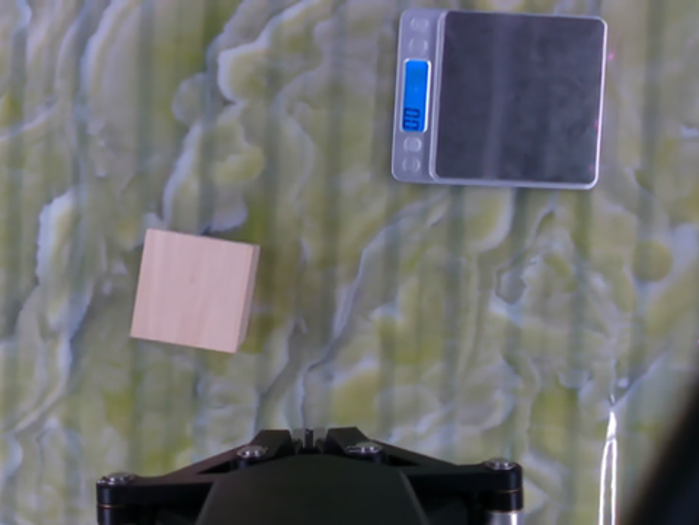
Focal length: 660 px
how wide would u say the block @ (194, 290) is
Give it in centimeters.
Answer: 6.2 centimeters
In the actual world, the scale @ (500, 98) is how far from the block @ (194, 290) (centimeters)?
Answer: 21.9 centimeters
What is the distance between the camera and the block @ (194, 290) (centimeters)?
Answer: 36.2 centimeters
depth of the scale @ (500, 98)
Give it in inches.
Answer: 15.9 inches
